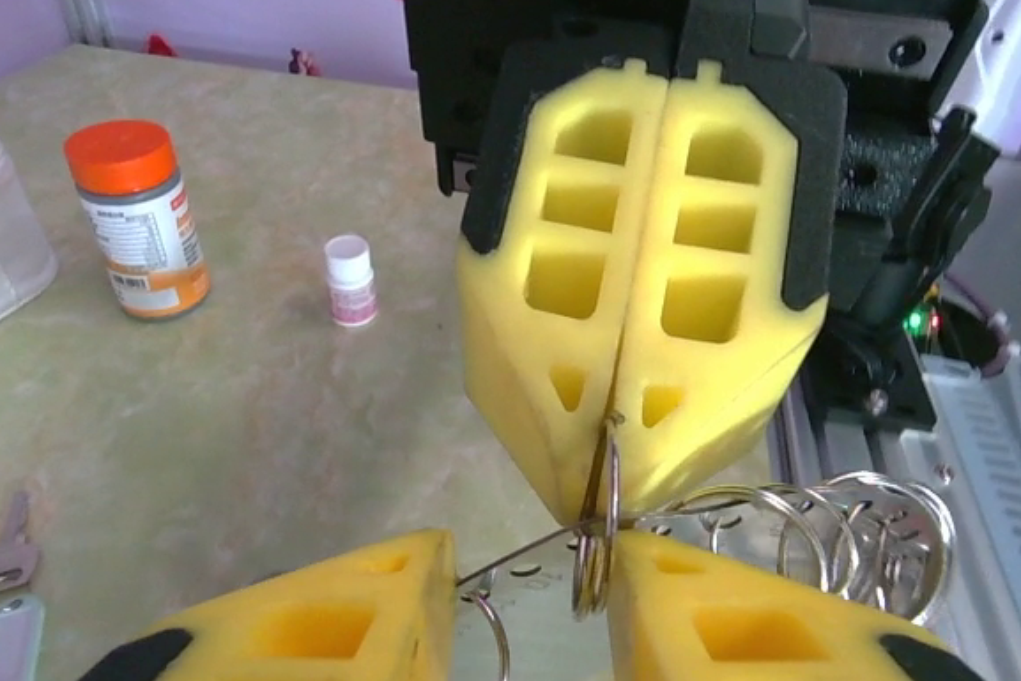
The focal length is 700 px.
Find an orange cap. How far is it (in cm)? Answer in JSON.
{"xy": [119, 156], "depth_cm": 35.9}
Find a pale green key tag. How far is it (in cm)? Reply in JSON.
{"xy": [4, 660], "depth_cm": 26.6}
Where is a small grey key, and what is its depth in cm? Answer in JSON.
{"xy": [9, 568], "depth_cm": 29.4}
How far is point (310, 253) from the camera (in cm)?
48.5
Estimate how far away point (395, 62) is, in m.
0.76
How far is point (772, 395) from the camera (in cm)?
9.6
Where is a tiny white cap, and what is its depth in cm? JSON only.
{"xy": [347, 253], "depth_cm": 40.4}
